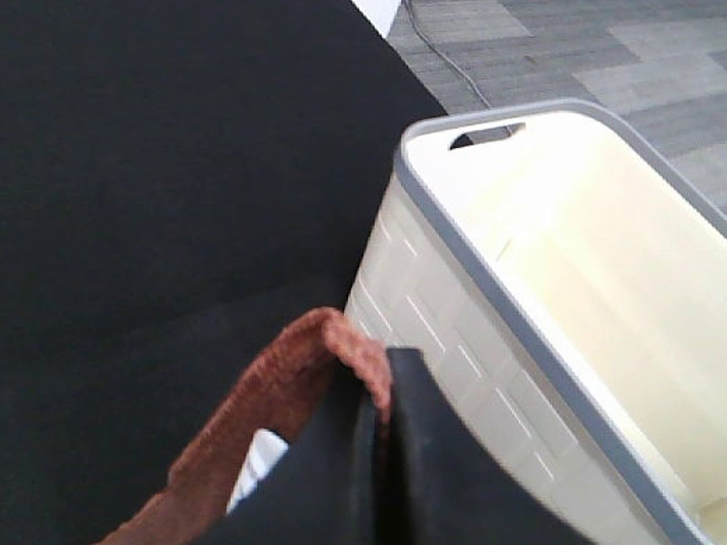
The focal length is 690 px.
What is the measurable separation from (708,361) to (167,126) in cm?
55.5

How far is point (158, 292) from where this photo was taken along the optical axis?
58.5 centimetres

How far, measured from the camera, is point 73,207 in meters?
0.615

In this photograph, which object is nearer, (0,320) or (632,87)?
(0,320)

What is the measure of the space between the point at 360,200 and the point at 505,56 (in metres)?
1.919

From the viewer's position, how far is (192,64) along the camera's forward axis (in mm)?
790

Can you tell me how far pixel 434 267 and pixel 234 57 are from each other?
47.5 cm

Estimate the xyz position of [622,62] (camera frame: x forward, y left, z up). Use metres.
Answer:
(2.659, -1.022, 0.829)

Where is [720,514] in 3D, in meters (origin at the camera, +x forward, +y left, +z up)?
(0.588, -0.295, -0.199)

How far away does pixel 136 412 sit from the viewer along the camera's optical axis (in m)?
0.517

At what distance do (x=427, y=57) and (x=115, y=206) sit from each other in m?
1.833

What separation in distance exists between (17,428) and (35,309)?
9.8 centimetres

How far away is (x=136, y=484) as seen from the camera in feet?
1.599

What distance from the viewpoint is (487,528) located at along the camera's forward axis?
0.069m

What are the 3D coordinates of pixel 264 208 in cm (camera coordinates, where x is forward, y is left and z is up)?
(68.1, 9.7, 6.3)

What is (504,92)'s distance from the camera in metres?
2.278

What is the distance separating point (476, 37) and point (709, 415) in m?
2.120

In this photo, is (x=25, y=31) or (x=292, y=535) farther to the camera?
(x=25, y=31)

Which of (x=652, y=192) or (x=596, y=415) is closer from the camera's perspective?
(x=596, y=415)

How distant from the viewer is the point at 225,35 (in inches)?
33.38

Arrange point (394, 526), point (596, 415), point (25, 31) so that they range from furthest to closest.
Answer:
1. point (25, 31)
2. point (596, 415)
3. point (394, 526)

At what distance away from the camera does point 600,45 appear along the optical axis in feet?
8.837

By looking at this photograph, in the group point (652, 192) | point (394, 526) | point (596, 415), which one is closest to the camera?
point (394, 526)
